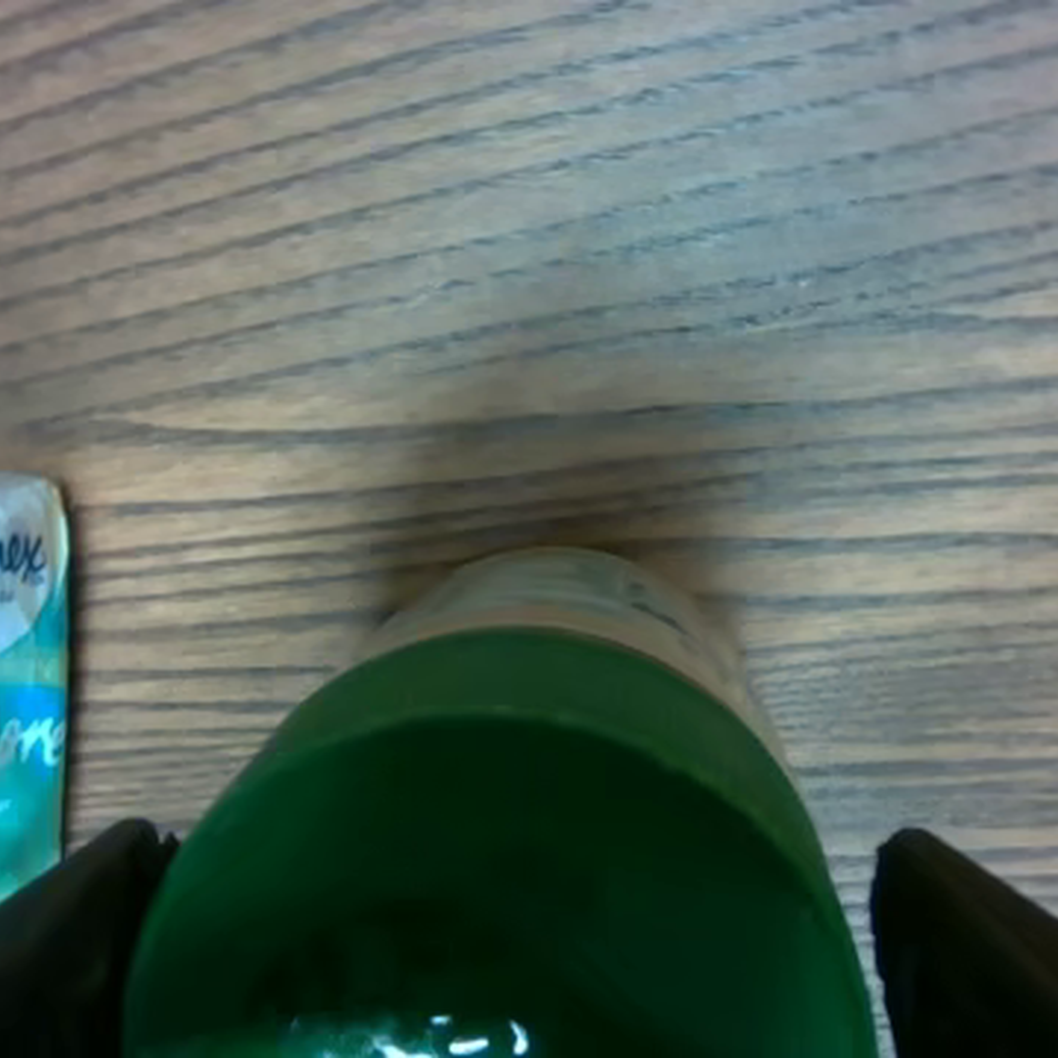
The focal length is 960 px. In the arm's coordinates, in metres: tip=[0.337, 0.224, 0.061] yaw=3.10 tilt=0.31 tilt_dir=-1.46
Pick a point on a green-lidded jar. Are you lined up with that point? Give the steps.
Green-lidded jar: at (495, 871)
Where the gripper would land: (547, 874)
Error right in the picture ≈ -0.003 m
Error up in the picture ≈ 0.013 m
Picture right, in the arm's axes = (cos(yaw), sin(yaw)) = (cos(3.10), sin(3.10)) = (-0.999, 0.042)
Picture up, in the arm's axes = (-sin(yaw), cos(yaw)) = (-0.042, -0.999)
Move = error right × picture right + error up × picture up = -0.003 × (-0.999, 0.042) + 0.013 × (-0.042, -0.999) = (0.002, -0.013) m
Goal = tip + move = (0.337, 0.224) + (0.002, -0.013) = (0.339, 0.211) m
Distance to move = √(0.002² + (-0.013)²) = 0.013 m
Lined up (within 0.02 m)? 0.013 < 0.02, so yes
